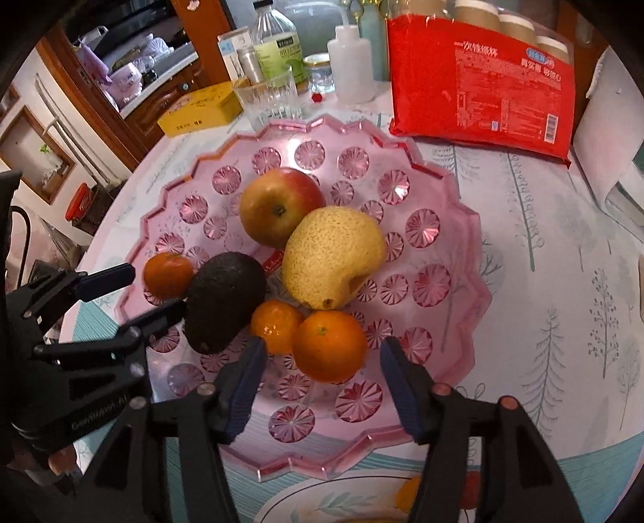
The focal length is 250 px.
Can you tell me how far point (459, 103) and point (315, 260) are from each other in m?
0.239

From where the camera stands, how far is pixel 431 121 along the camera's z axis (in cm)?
21.6

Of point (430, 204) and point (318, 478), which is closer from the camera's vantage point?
point (318, 478)

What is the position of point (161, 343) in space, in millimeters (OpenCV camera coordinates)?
(-127, 53, 158)

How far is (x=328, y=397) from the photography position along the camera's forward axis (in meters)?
0.139

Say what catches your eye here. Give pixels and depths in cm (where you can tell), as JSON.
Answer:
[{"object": "table", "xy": [543, 282]}, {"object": "avocado", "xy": [223, 300], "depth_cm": 15.5}]

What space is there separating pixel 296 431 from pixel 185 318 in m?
0.109

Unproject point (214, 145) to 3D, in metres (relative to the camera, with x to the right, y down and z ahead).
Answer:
(-0.171, -0.208, 0.320)

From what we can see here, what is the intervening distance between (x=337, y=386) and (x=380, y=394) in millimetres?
32

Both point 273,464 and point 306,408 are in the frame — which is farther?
point 306,408

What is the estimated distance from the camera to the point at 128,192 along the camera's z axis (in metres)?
0.335

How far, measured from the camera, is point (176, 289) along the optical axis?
164 mm

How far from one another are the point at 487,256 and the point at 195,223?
277 millimetres

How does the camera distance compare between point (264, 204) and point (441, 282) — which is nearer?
point (441, 282)

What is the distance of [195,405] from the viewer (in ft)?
0.210

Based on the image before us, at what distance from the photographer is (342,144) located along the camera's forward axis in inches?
7.69

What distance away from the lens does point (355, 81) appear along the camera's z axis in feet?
0.889

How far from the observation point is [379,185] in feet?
0.617
